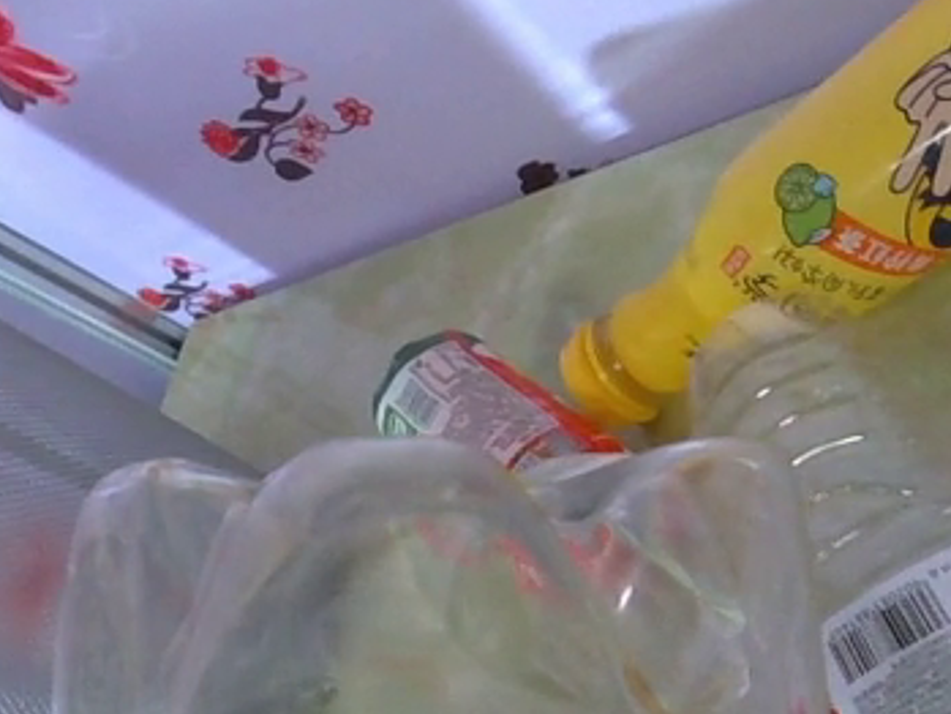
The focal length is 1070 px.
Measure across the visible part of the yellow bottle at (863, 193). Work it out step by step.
Real span ~ 6.2 cm
Endpoints: (795, 110), (925, 269)
Span in the image = sqrt((925 - 795)**2 + (269 - 110)**2) = 205 px
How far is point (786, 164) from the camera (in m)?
0.32
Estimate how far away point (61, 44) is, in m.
0.55
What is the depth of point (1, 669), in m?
0.41
